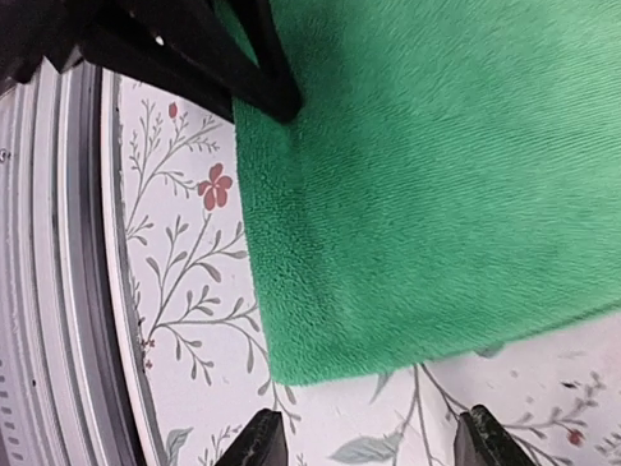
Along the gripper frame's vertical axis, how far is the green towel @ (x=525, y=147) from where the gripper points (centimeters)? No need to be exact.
Move the gripper 5 cm up.
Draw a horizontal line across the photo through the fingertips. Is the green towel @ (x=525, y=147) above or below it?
The green towel @ (x=525, y=147) appears above the fingertips in the photo.
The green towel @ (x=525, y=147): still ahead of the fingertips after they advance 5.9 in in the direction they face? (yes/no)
no
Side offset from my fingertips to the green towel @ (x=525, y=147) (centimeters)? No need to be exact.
Probably 5 cm right.
